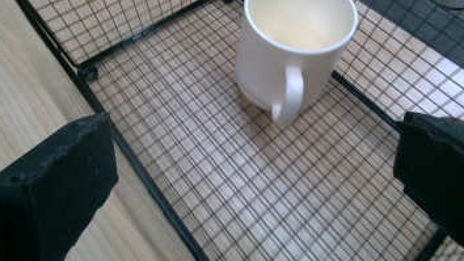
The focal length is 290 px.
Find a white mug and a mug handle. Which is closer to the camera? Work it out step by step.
White mug: at (300, 15), depth ≈ 25.0 cm
Mug handle: at (285, 110), depth ≈ 19.5 cm
Compare the depths: 19.5 < 25.0
Answer: mug handle
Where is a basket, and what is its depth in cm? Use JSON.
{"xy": [268, 192], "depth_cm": 23.1}
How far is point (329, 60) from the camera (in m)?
0.20
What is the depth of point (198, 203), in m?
0.23
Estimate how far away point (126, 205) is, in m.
0.23
